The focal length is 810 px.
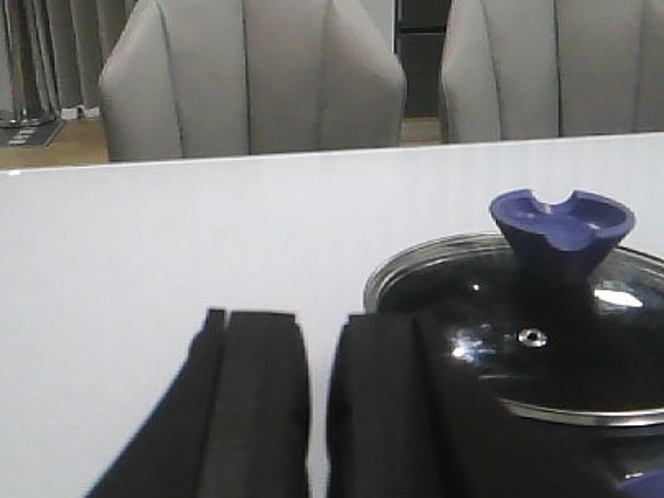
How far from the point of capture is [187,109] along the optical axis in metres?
1.338

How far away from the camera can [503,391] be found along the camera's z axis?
1.034 ft

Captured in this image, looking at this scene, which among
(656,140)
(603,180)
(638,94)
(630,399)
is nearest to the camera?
(630,399)

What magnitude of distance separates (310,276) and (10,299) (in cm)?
22.0

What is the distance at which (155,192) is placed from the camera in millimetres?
793

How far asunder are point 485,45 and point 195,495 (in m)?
1.324

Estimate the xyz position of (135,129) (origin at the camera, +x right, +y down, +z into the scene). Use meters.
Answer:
(-0.311, -0.189, 1.265)

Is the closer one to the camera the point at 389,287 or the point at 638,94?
the point at 389,287

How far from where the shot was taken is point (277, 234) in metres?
0.694

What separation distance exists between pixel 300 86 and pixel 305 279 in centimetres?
80.1

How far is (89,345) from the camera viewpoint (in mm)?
532

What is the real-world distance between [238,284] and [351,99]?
76.5cm

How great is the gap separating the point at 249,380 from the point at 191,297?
50.2 cm

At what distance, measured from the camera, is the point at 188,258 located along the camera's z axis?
655mm

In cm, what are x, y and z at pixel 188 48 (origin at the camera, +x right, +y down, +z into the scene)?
(-24.0, -33.4, 132.4)

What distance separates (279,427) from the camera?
0.090 m

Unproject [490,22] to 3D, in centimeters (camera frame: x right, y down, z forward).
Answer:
(26.7, -38.1, 134.0)

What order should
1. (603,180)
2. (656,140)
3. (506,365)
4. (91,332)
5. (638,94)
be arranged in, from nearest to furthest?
1. (506,365)
2. (91,332)
3. (603,180)
4. (656,140)
5. (638,94)

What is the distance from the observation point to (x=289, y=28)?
53.00 inches

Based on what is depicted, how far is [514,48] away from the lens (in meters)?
1.360

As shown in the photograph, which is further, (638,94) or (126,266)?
(638,94)

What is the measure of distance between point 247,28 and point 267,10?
0.046 metres

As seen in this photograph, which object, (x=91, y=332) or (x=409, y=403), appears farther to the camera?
(x=91, y=332)
